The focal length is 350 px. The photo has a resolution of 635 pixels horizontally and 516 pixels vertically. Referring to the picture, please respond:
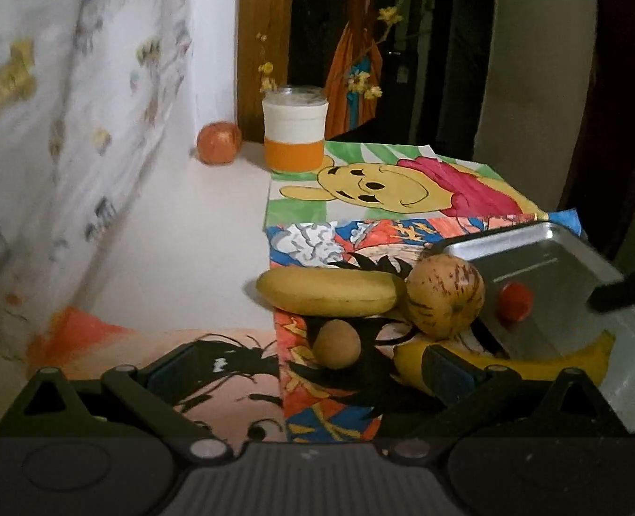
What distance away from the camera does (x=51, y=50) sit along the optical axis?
110mm

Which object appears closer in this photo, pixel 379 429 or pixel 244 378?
pixel 379 429

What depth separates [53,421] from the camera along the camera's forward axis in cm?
5.5

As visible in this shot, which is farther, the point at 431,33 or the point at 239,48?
the point at 431,33

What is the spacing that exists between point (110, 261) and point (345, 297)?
0.196 metres

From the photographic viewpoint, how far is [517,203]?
0.443m

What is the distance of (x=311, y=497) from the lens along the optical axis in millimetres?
43

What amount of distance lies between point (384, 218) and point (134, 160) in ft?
0.819

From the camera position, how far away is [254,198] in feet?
1.256

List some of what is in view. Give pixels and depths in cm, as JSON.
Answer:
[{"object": "printed cloth", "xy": [49, 125], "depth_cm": 12.7}, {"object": "striped yellow apple", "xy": [445, 296], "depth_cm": 20.1}, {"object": "reddish apple", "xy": [219, 143], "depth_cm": 43.9}, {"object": "small brown round fruit", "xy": [337, 343], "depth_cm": 18.8}, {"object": "small red fruit", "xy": [515, 302], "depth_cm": 22.6}, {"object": "metal tray", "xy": [557, 257], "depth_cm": 30.5}]

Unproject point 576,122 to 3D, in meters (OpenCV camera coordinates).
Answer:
(0.842, -0.443, 0.833)

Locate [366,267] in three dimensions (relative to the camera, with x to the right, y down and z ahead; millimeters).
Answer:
(41, 8, 288)

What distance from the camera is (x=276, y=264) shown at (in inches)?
11.02

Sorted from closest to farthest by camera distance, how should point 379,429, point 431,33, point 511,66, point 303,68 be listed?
point 379,429 → point 303,68 → point 511,66 → point 431,33

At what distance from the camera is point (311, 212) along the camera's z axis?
0.358 metres

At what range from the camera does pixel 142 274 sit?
0.824 ft

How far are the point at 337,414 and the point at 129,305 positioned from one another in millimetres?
161

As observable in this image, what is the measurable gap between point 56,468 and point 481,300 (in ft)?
0.743
